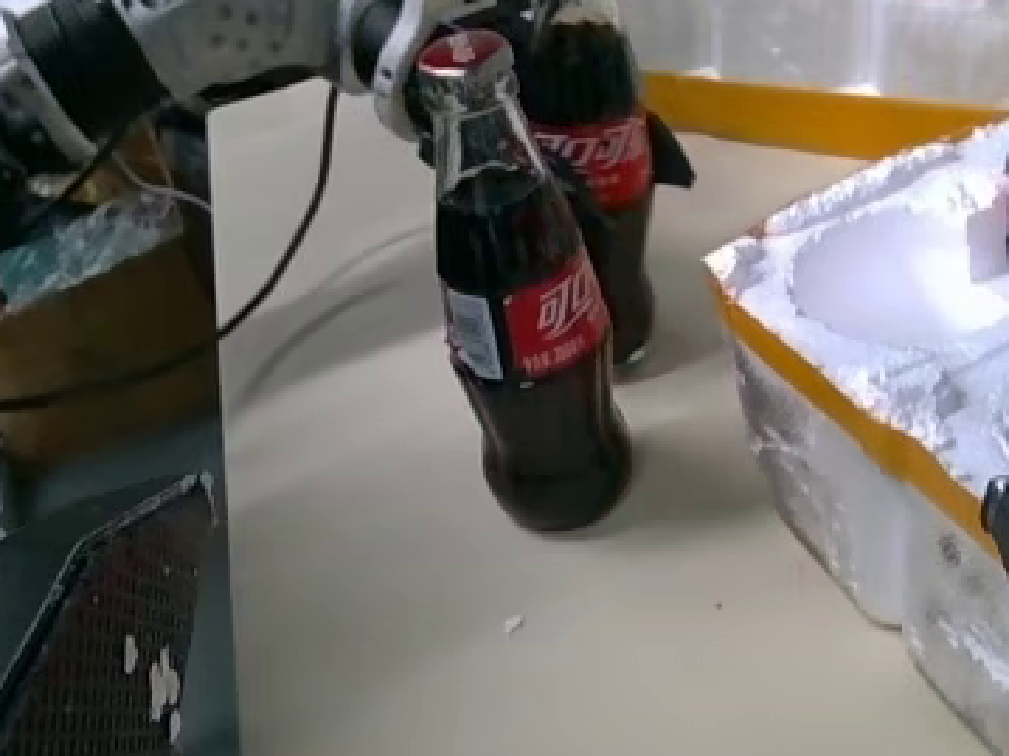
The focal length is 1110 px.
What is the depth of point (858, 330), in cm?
33.3
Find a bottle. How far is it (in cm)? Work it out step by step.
Location: (518, 282)
Edges: (442, 293), (592, 267)
Span in pixels = √((592 - 442)² + (293 - 267)²) = 152 px
True span ≈ 4.9 cm
Distance from the camera = focal length · true span / span in pixels = 1110 · 4.9 / 152 = 35.8 cm
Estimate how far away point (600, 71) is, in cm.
40.1
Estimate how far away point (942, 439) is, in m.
0.258
